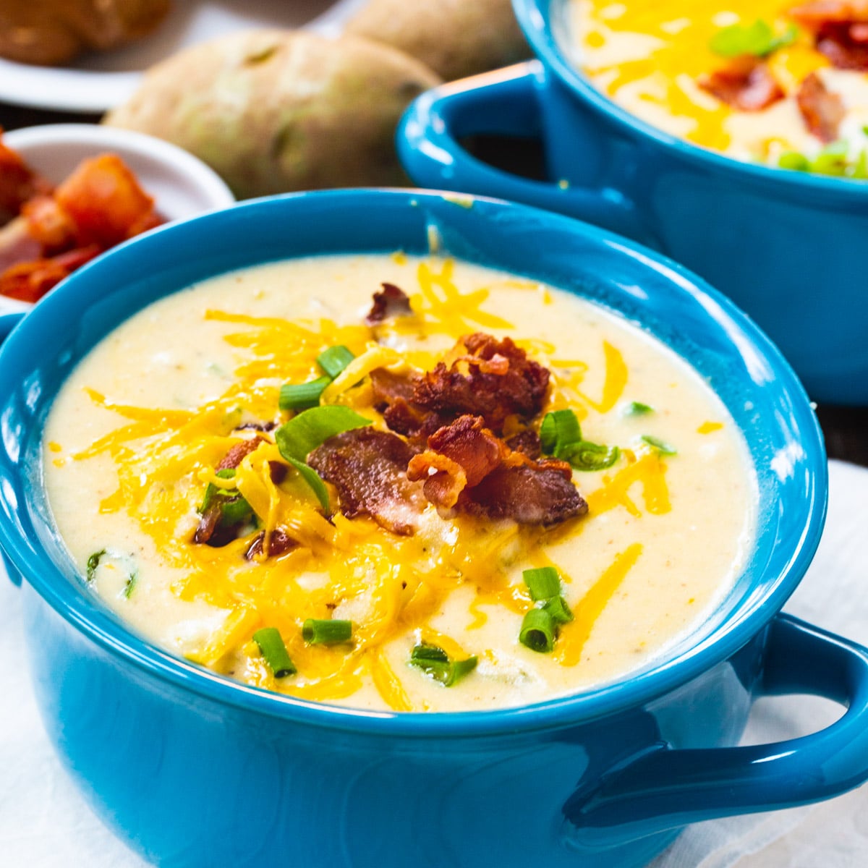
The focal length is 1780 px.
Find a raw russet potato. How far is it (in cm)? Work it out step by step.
Pixel: (281, 108)
Endpoints: (112, 111), (437, 82)
Apparent size = √((437 - 112)² + (111 - 82)²) = 326 px
True size ≈ 8.5 cm
Depth = focal length · true size / apparent size = 1780 · 8.5 / 326 = 46.4 cm
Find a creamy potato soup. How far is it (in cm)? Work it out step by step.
Pixel: (398, 483)
Endpoints: (44, 452), (752, 515)
Apparent size = √((752 - 44)² + (515 - 452)²) = 711 px
True size ≈ 11.5 cm
Depth = focal length · true size / apparent size = 1780 · 11.5 / 711 = 28.8 cm
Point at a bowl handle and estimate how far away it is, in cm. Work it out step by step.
Pixel: (503, 118)
Endpoints: (412, 103), (652, 239)
Apparent size = √((652 - 412)² + (239 - 103)²) = 276 px
True size ≈ 6.2 cm
Depth = focal length · true size / apparent size = 1780 · 6.2 / 276 = 40.0 cm
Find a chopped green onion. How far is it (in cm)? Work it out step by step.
Pixel: (315, 430)
Endpoints: (277, 444), (357, 413)
Apparent size = √((357 - 277)² + (444 - 413)²) = 86 px
True size ≈ 1.4 cm
Depth = focal length · true size / apparent size = 1780 · 1.4 / 86 = 29.0 cm
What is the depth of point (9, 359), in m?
0.295
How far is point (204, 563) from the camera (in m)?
0.276
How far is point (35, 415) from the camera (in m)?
0.299
